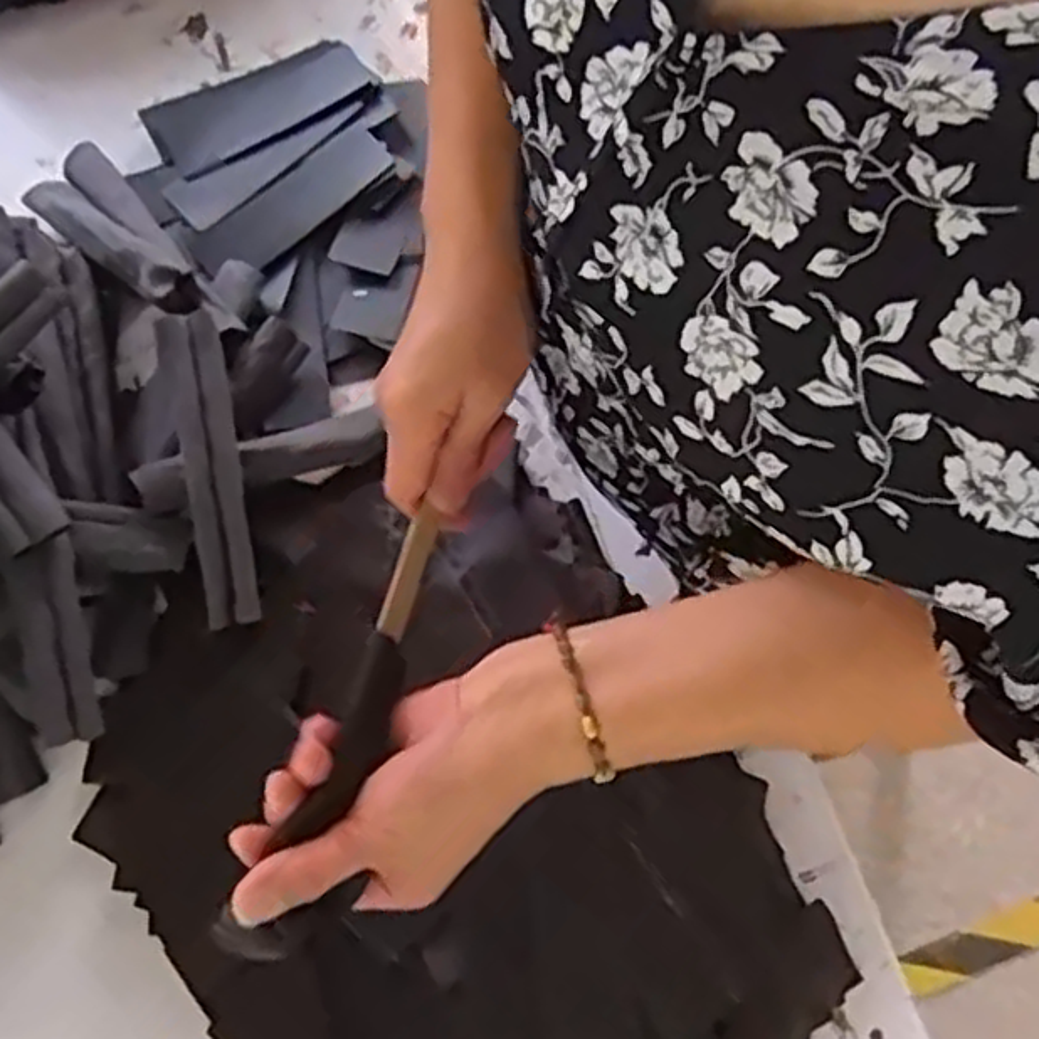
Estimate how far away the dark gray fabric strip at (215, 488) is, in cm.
62.1
